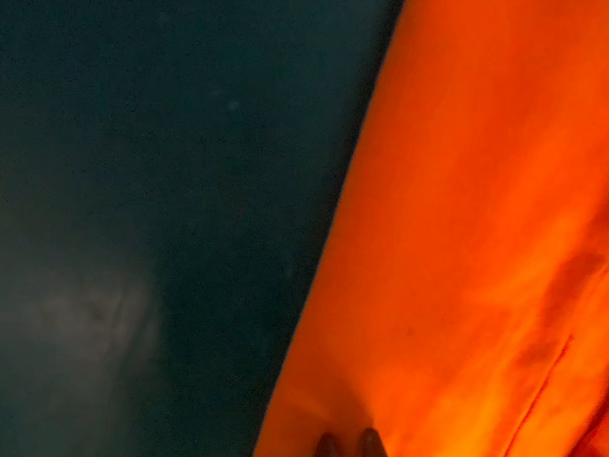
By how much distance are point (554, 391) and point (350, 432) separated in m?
0.077

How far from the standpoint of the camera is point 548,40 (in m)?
0.065

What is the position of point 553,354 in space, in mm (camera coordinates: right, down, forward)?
(83, 39, 94)

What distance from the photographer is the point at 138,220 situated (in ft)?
0.223

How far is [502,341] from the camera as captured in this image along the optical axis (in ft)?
0.297

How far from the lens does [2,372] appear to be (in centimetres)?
7.3

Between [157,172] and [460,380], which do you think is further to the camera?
[460,380]

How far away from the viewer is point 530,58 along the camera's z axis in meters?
0.066

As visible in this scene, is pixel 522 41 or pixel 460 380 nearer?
pixel 522 41

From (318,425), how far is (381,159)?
6.8 centimetres

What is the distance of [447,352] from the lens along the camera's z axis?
8.8 cm

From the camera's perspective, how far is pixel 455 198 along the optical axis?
0.243ft

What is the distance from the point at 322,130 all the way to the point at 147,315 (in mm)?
52

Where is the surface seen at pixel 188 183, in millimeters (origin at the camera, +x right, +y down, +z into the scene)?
(-22, -8, 67)

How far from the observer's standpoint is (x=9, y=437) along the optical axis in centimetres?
7.7

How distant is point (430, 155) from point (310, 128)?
0.090ft

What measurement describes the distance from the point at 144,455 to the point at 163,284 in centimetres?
4.4

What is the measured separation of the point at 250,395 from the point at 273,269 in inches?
1.31

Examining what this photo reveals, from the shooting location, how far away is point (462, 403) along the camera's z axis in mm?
95

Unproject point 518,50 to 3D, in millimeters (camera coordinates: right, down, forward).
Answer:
(47, -37, 65)
